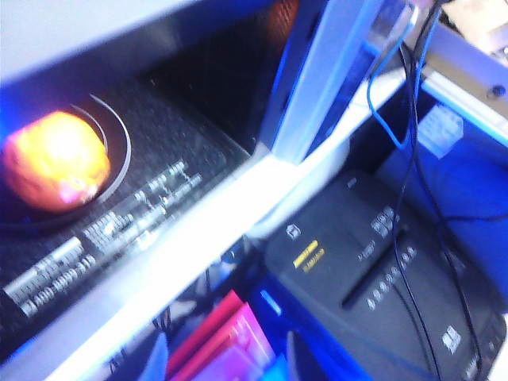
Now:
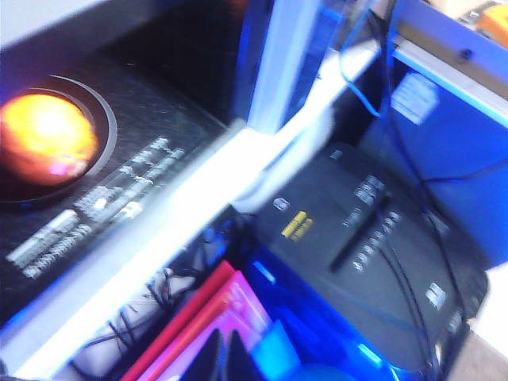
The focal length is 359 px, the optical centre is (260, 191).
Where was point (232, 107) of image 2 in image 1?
[258, 134]
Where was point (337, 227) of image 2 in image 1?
[351, 259]
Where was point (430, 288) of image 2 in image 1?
[447, 331]
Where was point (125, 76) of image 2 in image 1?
[145, 94]
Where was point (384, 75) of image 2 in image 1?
[411, 105]
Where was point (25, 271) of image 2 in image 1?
[20, 308]
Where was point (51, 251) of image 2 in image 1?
[51, 284]
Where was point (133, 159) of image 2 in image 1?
[149, 184]
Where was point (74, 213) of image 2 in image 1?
[80, 242]
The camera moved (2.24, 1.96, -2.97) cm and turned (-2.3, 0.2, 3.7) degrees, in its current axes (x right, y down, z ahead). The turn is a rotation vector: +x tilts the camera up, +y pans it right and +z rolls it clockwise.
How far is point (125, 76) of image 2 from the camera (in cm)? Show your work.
Match in image 1: (145, 94)
Lens distortion: small
Without the rotation = (145, 94) rotated by (2.3, -0.2, -3.7) degrees = (136, 86)
Shift in x = 136 - 125 = 11 px
Pixels from centre = 136 - 260 = -124 px
Depth = (focal length * move right - pixels from centre * move ahead) / shift = (359 * 2.24 - (-124) * (-2.97)) / 11 = (804.16 - 368.28) / 11 = 435.88 / 11 = 39.6 cm
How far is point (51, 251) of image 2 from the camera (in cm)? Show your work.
Match in image 1: (51, 284)
Lens distortion: small
Without the rotation = (51, 284) rotated by (2.3, -0.2, -3.7) degrees = (57, 282)
Shift in y = 282 - 251 = 31 px
Pixels from centre = 282 - 191 = 91 px
Depth = (focal length * move down - pixels from centre * move ahead) / shift = (359 * 1.96 - 91 * (-2.97)) / 31 = (703.64 - (-270.27)) / 31 = 973.91 / 31 = 31.4 cm
